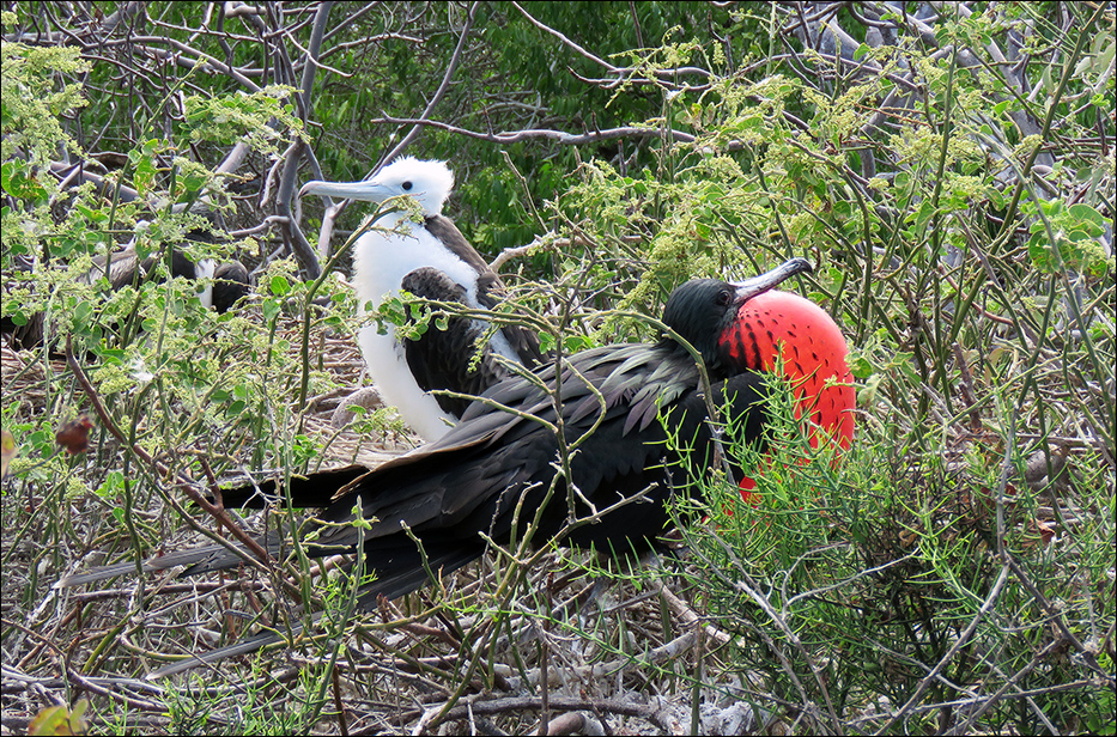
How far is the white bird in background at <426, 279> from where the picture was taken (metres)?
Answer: 1.761 metres
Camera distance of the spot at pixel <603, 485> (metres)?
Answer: 1.415 metres
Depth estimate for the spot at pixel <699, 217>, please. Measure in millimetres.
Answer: 1386 millimetres
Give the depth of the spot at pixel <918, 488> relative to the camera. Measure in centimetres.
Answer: 113.4 centimetres
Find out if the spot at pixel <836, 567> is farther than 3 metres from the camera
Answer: No
